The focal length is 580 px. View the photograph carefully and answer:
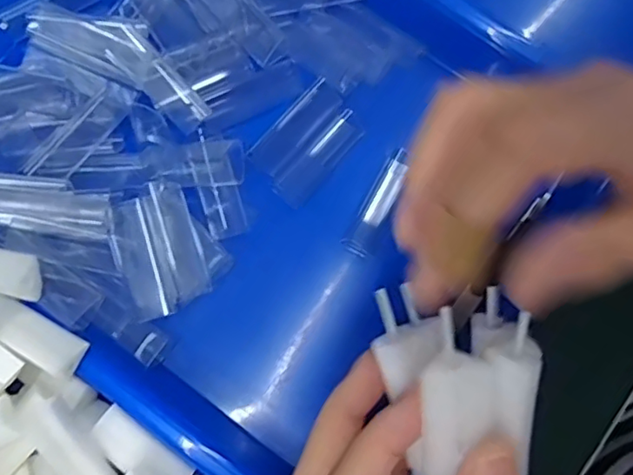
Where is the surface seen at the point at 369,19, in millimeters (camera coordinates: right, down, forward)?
(28, -113, 300)

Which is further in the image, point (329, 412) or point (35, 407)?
point (35, 407)

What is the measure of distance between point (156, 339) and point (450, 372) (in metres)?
0.156

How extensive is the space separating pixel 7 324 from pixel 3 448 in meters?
0.049

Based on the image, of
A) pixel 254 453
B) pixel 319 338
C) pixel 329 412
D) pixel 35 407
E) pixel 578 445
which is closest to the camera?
pixel 329 412

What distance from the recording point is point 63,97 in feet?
0.963

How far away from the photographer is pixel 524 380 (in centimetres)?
18.0

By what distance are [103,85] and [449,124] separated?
0.186 meters

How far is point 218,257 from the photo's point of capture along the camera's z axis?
27.9 cm

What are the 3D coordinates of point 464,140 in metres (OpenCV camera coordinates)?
(0.049, -0.032, 0.190)

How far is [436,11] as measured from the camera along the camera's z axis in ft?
0.960

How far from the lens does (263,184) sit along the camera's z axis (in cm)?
29.5

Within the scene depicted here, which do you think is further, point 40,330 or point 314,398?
point 314,398

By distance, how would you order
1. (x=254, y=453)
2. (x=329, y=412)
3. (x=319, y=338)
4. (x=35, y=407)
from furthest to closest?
(x=319, y=338), (x=254, y=453), (x=35, y=407), (x=329, y=412)

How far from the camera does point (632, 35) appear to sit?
0.315 m

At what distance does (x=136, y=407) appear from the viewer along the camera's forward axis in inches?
9.70

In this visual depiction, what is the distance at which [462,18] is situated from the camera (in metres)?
0.289

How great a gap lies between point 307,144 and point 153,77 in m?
0.084

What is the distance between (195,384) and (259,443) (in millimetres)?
41

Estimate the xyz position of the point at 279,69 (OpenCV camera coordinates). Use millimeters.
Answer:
(-19, -87, 297)

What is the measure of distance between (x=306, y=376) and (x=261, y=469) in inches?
1.95

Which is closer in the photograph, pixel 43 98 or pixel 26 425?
pixel 26 425

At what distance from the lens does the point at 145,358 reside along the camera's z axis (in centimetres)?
27.4
